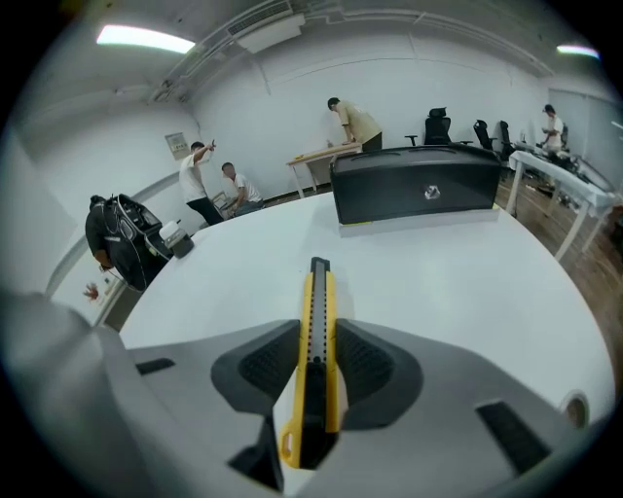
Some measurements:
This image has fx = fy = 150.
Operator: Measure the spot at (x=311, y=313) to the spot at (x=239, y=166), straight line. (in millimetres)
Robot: Around 3513 millimetres, point to point.
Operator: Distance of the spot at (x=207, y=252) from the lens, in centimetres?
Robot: Somewhere near 32.3 centimetres.
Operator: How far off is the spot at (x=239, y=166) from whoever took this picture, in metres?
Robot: 2.677 metres or so.
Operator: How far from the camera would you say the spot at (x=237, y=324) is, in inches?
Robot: Approximately 5.8 inches.
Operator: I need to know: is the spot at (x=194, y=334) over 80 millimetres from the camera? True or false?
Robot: True.
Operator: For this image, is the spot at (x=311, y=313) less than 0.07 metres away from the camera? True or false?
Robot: False.
